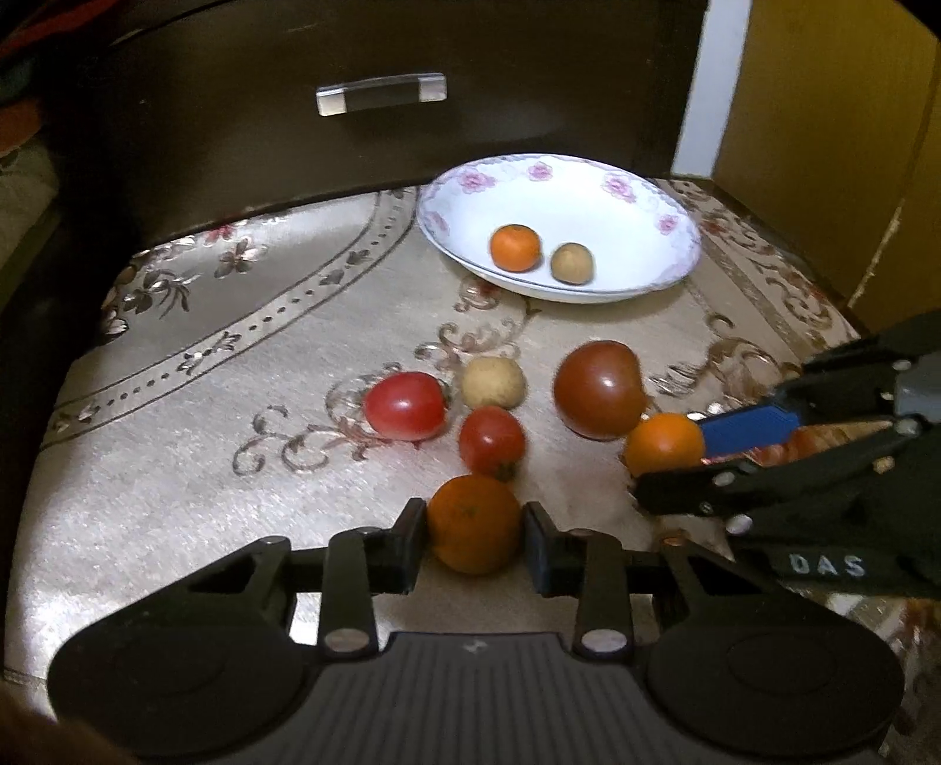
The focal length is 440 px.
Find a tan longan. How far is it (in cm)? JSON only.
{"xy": [493, 383], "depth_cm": 18.4}
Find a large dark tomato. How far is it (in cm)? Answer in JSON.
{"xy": [600, 390], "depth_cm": 16.6}
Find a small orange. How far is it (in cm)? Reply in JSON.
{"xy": [474, 524], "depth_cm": 13.5}
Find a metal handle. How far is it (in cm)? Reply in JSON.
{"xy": [381, 93], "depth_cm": 23.7}
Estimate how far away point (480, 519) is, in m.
0.135
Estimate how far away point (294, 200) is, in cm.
30.0
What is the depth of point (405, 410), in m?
0.175
